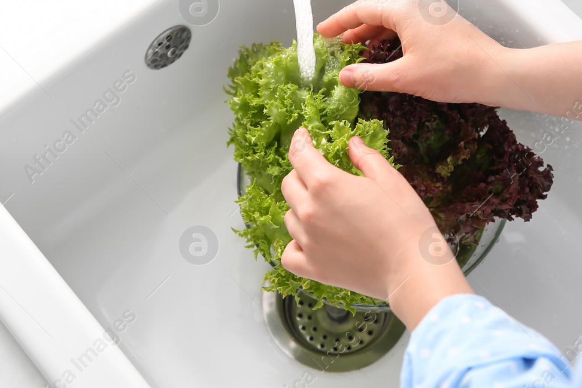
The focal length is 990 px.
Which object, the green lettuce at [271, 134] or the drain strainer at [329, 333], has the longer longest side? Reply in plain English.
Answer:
The green lettuce is physically larger.
